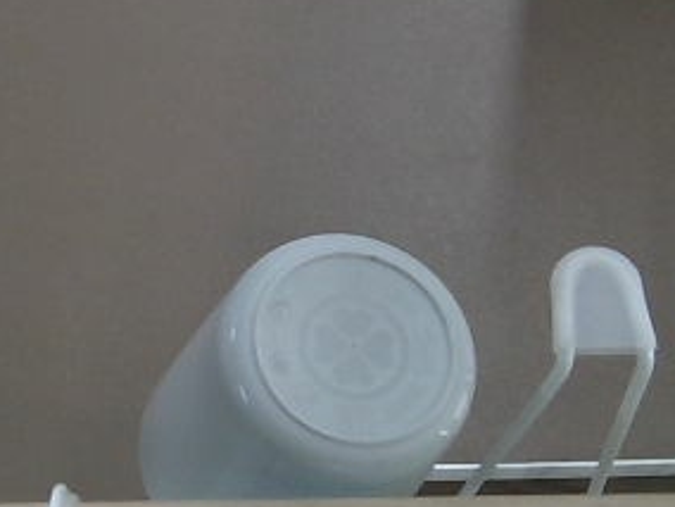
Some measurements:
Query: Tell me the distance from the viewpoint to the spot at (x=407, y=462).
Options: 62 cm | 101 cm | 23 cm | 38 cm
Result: 23 cm
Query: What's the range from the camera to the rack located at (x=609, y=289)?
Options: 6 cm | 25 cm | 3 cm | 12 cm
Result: 25 cm
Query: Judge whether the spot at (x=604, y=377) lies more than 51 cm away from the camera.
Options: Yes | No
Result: No
